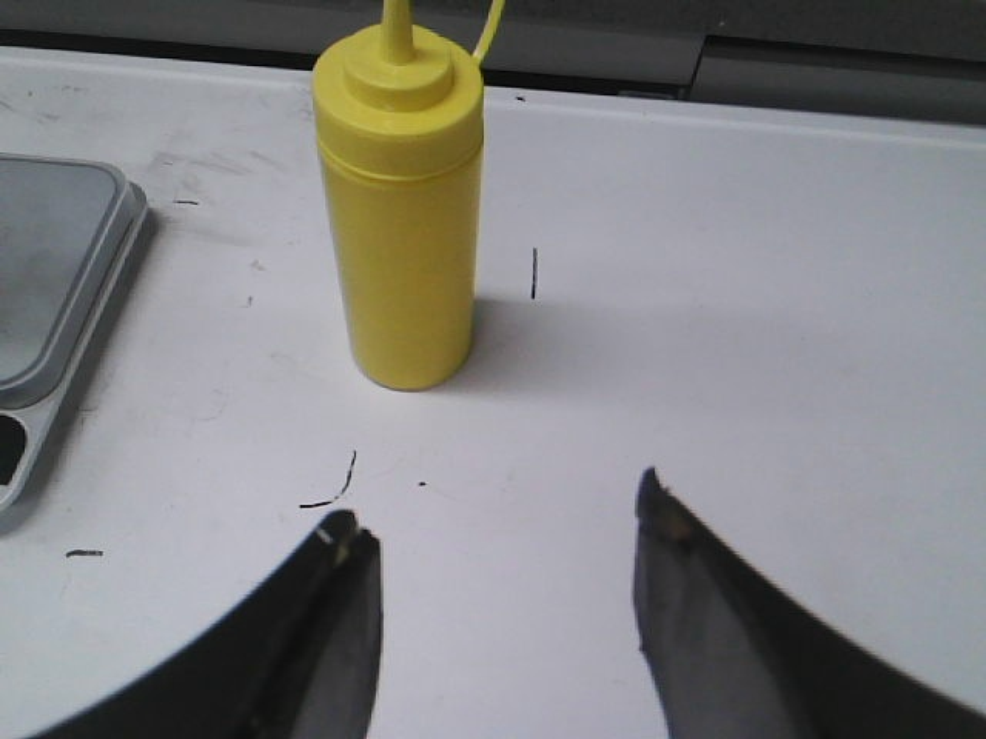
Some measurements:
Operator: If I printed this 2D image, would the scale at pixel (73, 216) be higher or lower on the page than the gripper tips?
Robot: Higher
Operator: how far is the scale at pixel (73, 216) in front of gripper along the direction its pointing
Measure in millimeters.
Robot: 286 millimeters
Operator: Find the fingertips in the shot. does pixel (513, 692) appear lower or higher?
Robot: Lower
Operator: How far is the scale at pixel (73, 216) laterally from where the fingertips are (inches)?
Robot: Left by 8.5 inches
